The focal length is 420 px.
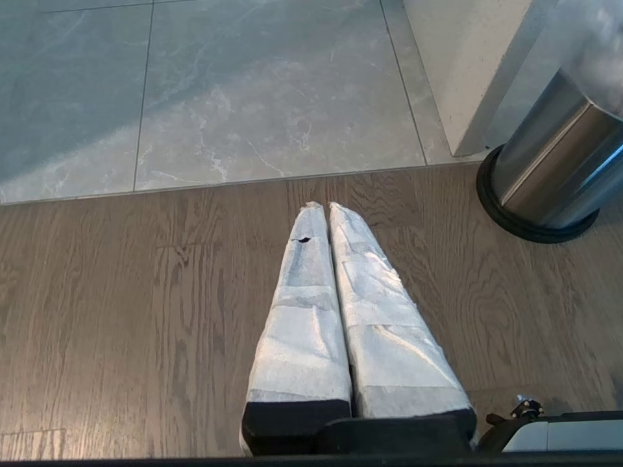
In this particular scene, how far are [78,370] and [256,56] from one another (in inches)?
31.45

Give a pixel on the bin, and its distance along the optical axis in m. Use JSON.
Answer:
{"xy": [561, 161], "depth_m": 0.667}

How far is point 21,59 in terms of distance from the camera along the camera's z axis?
102.1cm

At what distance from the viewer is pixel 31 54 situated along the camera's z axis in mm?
1029

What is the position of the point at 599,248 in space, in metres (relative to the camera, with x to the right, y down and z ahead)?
(0.538, 0.028, 0.817)

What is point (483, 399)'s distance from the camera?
0.685m

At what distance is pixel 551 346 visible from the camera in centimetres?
72.9

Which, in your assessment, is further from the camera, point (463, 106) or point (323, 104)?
point (323, 104)

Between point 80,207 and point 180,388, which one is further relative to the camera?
point 80,207

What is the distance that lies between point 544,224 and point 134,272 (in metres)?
0.765

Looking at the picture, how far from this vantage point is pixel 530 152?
2.331 feet

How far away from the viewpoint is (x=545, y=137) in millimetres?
669

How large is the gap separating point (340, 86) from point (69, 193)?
2.105 feet

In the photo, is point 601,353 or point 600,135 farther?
point 601,353

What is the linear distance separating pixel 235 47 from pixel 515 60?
0.661 meters

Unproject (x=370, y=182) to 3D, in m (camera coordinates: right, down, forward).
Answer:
(0.118, -0.104, 0.873)

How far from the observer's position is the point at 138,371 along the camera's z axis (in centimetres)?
68.9

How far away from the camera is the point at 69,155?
2.906 feet
